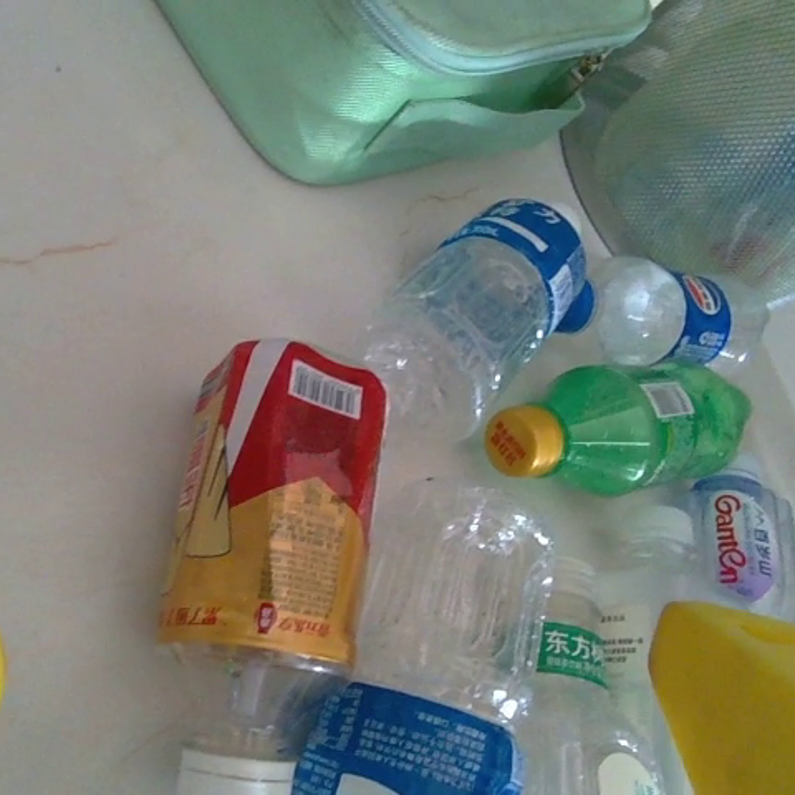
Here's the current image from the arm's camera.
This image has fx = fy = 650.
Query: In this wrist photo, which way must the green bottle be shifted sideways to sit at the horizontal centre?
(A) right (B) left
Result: (B)
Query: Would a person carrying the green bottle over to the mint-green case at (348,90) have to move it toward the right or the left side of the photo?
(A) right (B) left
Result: (B)
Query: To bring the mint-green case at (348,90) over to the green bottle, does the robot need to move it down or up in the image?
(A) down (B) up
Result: (A)
